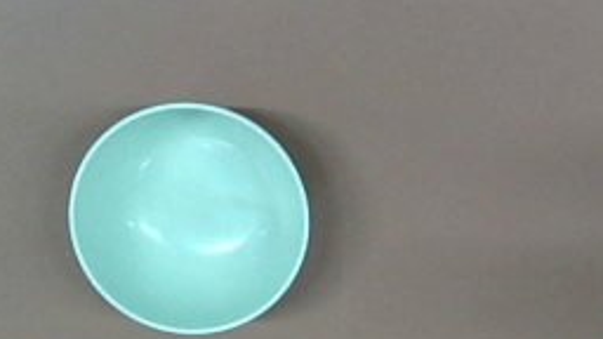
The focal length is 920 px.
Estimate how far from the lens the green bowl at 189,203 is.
Around 0.561 m.
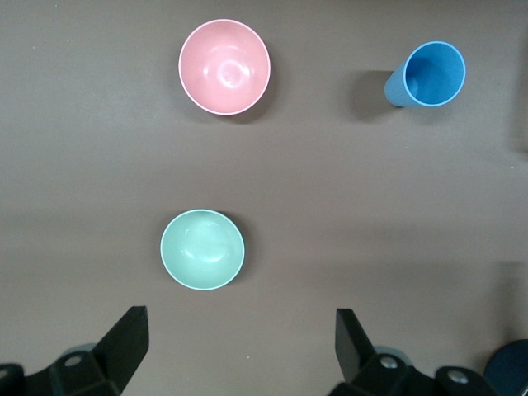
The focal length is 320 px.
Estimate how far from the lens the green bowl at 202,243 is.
Around 0.561 m.
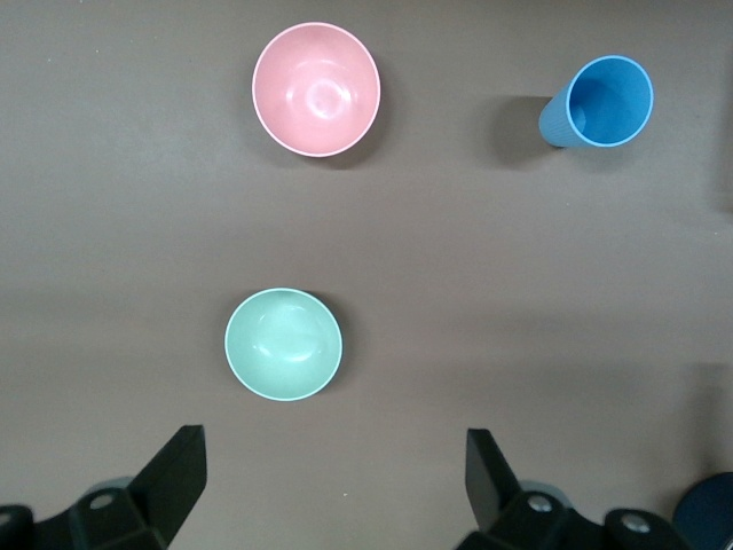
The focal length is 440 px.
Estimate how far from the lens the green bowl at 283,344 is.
Around 0.561 m.
